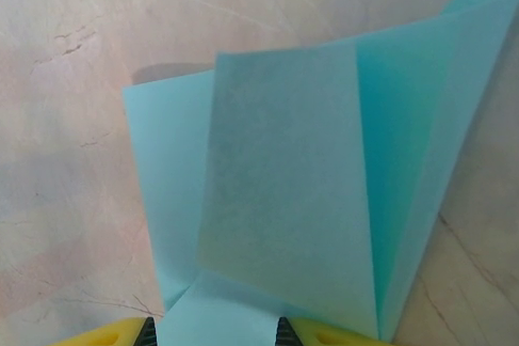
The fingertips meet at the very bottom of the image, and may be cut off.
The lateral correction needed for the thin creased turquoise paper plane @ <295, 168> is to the right.
